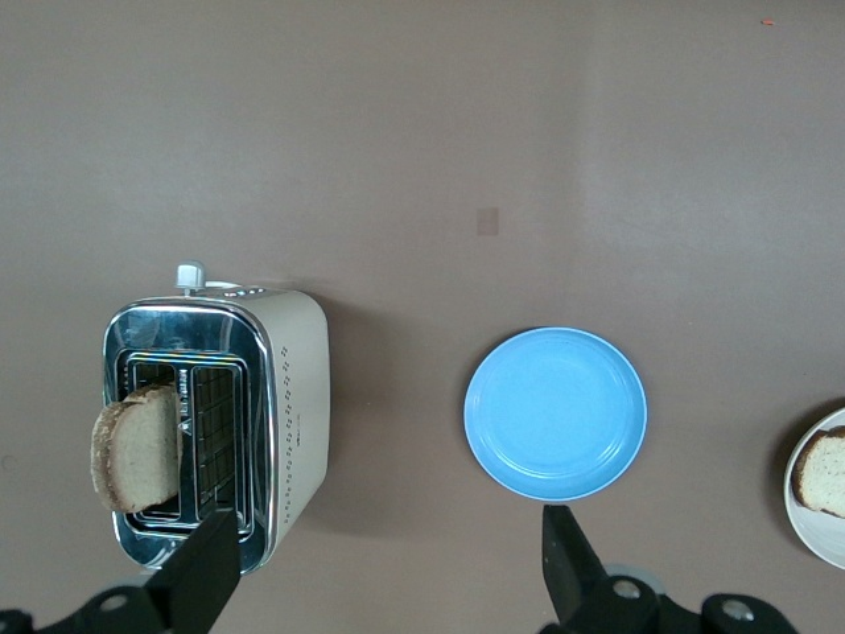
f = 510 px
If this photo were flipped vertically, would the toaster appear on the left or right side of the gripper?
left
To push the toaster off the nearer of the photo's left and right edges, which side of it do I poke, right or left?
right
